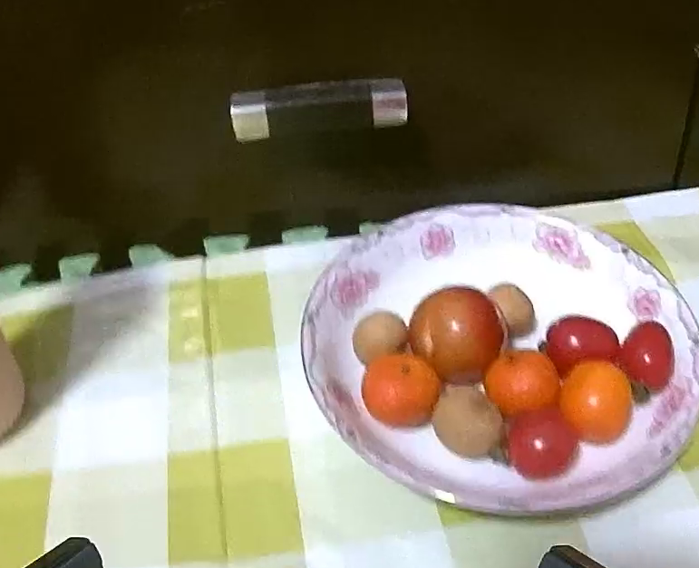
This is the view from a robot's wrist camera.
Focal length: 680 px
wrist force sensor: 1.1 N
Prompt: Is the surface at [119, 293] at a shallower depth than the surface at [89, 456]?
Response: no

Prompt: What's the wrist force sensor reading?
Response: 1.1 N

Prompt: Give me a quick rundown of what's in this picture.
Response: A floral-rimmed plate of small red, orange and tan round produce sits on a checked cloth, in front of a dark panel with a handle.

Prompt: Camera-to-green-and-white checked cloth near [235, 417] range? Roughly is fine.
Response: Looking through the camera, the green-and-white checked cloth near [235, 417] is about 301mm away.

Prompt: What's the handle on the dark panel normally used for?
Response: It's for pulling open the drawer or door it's attached to.

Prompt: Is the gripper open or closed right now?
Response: Open, jaws far apart

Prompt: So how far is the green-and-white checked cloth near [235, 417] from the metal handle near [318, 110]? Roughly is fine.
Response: From the green-and-white checked cloth near [235, 417] to the metal handle near [318, 110] it is 159mm.

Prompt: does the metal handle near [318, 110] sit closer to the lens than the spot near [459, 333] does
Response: no

